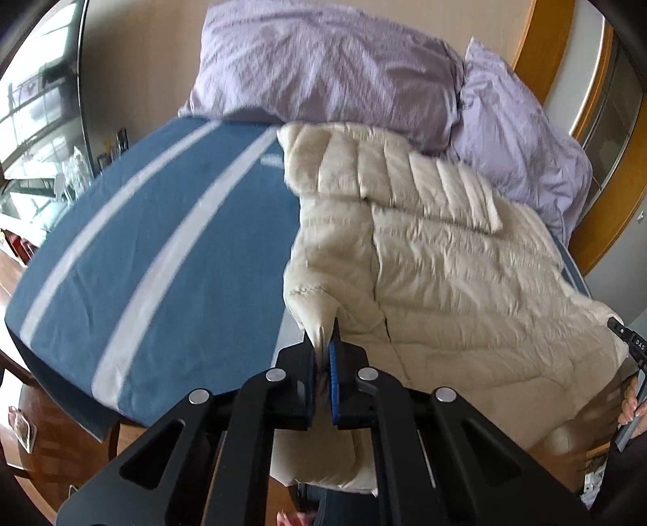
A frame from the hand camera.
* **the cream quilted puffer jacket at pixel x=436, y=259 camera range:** 9.5 inches
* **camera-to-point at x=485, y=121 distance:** 16.3 inches
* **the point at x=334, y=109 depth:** 16.4 inches
